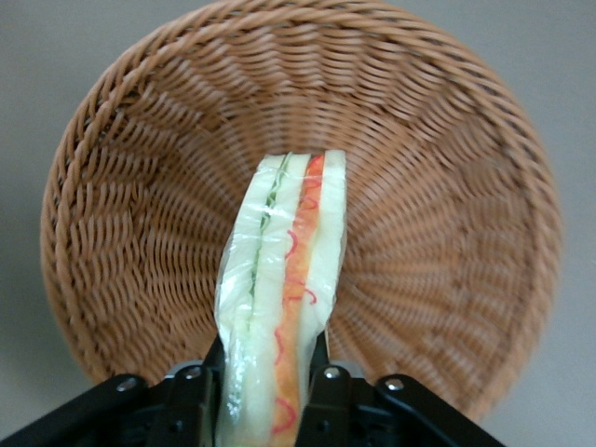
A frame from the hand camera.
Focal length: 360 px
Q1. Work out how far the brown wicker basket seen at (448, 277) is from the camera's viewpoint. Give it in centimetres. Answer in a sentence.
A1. I'd estimate 25 centimeters.

